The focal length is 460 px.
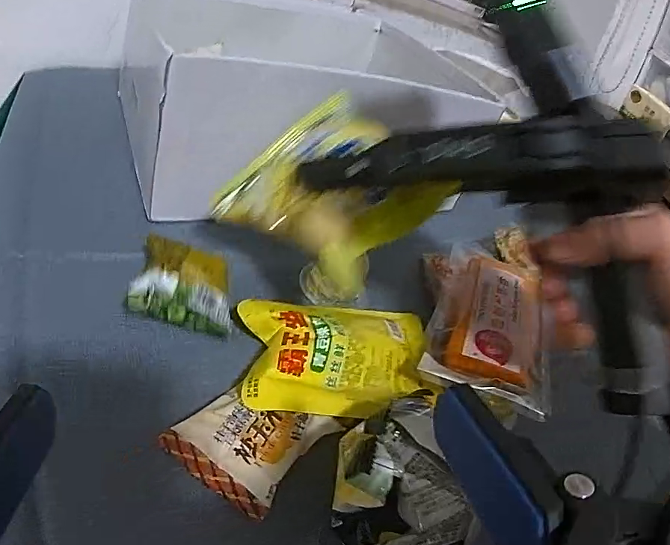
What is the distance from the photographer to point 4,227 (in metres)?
0.234

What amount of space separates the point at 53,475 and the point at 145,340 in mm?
87

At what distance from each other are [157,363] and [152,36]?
7.74 inches

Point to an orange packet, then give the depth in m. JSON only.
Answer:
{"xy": [496, 328], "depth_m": 0.269}

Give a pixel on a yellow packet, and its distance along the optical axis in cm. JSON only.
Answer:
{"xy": [332, 358], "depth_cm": 23.1}

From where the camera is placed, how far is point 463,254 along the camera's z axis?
1.245ft

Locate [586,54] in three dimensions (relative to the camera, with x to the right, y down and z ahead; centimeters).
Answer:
(51.8, -41.0, 73.7)

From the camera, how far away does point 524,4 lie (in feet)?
0.558

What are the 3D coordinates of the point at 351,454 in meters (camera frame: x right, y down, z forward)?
(0.008, 0.067, 0.162)

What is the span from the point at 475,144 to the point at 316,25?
34.4 centimetres

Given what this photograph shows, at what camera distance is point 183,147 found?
0.833ft

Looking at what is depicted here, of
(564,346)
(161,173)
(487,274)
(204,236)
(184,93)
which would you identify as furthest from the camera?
(487,274)

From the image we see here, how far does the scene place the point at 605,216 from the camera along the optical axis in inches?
6.46

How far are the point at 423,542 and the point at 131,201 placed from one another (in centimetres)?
27.0

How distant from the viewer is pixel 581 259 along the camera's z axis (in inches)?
6.95

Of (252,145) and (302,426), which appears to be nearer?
(302,426)

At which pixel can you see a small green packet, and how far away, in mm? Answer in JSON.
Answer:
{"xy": [182, 287], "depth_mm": 231}

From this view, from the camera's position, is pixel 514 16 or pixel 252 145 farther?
pixel 252 145

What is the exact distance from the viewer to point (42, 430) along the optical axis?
3.36 inches

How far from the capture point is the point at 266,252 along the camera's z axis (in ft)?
0.990

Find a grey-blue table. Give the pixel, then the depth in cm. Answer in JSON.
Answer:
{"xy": [78, 260], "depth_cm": 23.9}
